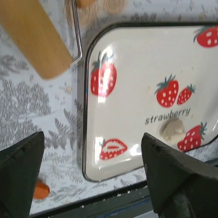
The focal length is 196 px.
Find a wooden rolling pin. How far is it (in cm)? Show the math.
Pixel: (30, 34)
Opposite edges: (14, 42), (48, 16)
Size in the image = sqrt((48 - 14)^2 + (42 - 16)^2) = 43 px
Real size ≈ 3.8 cm
Depth = focal length * real size / size in the image = 196 * 3.8 / 43 = 17.3 cm
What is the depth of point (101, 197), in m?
0.415
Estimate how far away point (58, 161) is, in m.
0.308
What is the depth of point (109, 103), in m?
0.288
